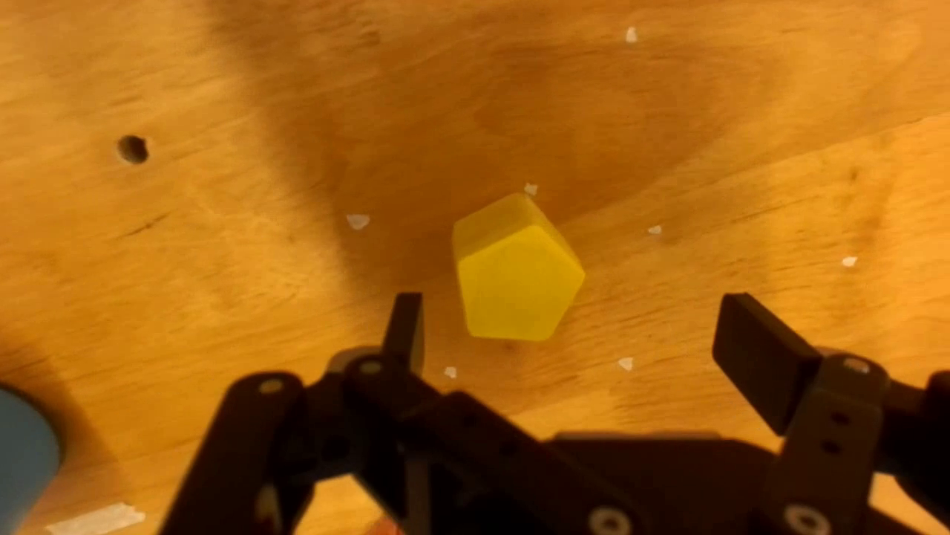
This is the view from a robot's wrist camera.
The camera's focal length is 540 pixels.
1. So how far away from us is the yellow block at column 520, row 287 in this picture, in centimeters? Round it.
About 17 centimeters.
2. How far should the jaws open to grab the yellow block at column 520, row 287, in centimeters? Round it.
About 4 centimeters.
